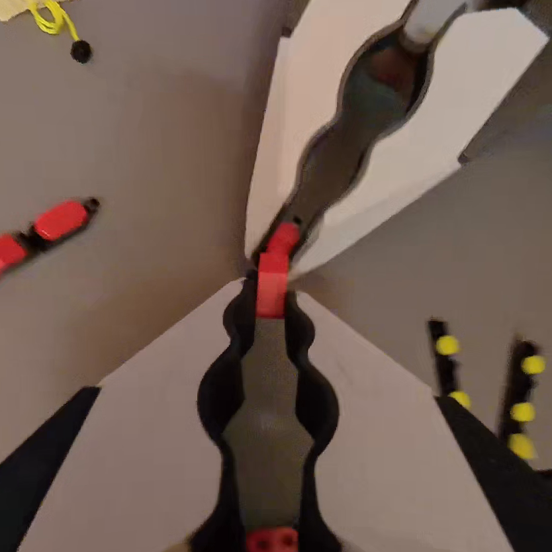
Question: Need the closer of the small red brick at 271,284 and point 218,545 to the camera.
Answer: point 218,545

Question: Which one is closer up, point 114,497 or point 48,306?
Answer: point 114,497

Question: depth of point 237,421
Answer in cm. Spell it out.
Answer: seventeen centimetres

